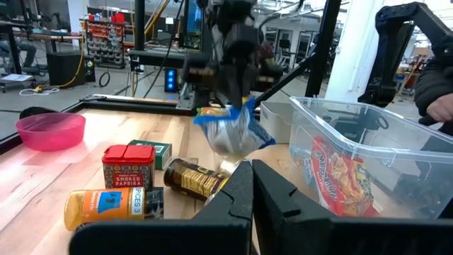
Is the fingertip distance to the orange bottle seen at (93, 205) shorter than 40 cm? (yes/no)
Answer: yes
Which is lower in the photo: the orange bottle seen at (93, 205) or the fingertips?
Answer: the orange bottle seen at (93, 205)
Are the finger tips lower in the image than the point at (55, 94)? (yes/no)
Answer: yes
